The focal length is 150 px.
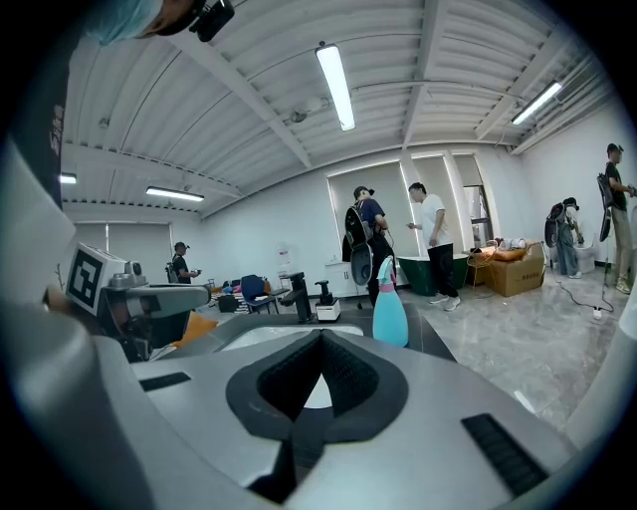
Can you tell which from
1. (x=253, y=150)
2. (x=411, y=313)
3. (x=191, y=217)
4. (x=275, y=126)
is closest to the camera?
(x=411, y=313)

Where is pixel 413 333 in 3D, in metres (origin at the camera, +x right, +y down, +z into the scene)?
(0.240, 0.201, 0.331)

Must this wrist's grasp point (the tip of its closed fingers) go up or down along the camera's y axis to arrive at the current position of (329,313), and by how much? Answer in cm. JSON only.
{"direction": "down", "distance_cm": 14.1}

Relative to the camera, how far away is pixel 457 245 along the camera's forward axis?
2.431 metres

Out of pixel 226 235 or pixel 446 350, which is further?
pixel 226 235

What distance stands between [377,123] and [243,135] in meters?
2.170

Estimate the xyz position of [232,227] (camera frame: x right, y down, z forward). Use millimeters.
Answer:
(-2391, -770, 3670)

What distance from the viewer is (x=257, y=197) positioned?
3417mm

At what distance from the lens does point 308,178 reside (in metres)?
3.096

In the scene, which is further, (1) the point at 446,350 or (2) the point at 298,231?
(2) the point at 298,231

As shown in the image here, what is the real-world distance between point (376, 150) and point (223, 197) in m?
3.880

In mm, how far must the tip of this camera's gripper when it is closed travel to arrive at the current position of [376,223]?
1642

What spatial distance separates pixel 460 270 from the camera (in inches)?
71.65

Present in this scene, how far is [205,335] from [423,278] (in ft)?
8.484

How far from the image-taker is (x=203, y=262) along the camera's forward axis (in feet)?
12.908

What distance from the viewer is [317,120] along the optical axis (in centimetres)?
180.9

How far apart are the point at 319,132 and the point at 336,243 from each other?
6.818 feet

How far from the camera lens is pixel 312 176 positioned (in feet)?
10.075

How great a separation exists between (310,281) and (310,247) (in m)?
0.740

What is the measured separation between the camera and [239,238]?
3.630 metres

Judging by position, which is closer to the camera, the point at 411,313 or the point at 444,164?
the point at 411,313

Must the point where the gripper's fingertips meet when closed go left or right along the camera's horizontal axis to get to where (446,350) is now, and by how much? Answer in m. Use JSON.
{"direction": "right", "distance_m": 0.273}

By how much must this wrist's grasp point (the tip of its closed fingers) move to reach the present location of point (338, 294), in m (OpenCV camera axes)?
(0.322, 0.629, 2.521)

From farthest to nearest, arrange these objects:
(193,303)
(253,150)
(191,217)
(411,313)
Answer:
(191,217) > (253,150) > (411,313) > (193,303)

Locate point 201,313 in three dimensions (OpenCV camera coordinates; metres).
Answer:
(-2.758, 1.316, 2.807)

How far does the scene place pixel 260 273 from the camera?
354.1 centimetres

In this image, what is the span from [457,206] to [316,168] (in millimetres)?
3106
